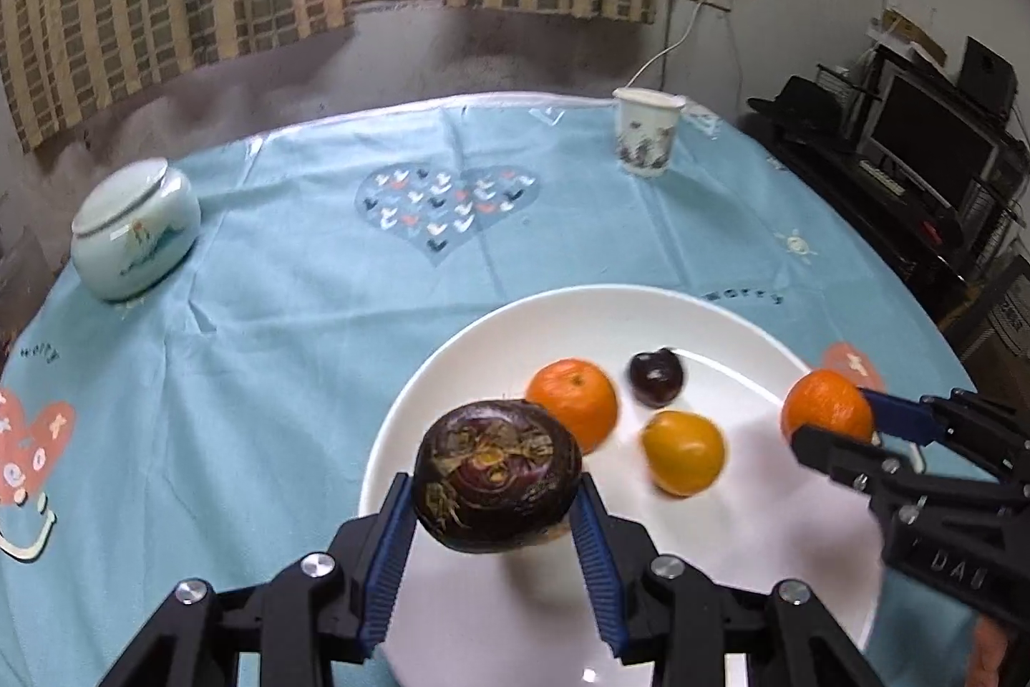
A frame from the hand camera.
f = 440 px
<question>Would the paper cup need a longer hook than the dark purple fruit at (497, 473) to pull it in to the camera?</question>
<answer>yes</answer>
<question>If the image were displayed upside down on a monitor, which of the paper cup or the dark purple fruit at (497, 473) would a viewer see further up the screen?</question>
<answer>the dark purple fruit</answer>
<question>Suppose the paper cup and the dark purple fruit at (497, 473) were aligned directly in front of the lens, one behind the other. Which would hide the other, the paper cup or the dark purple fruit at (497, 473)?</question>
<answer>the dark purple fruit</answer>
